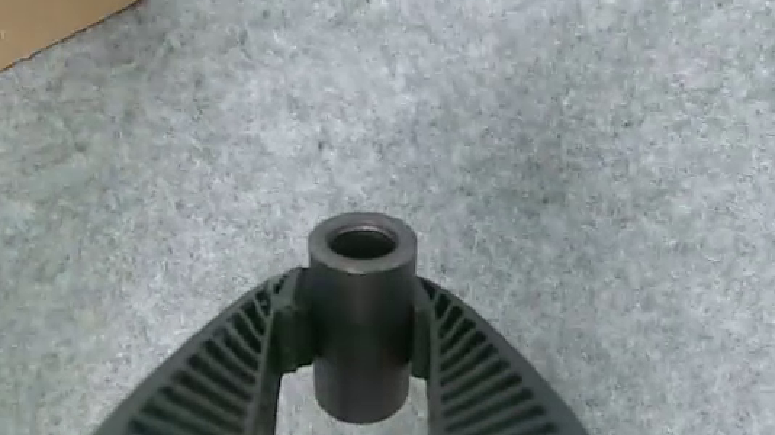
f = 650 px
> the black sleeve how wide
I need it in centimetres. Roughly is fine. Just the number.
2
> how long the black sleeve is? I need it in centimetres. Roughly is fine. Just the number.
4
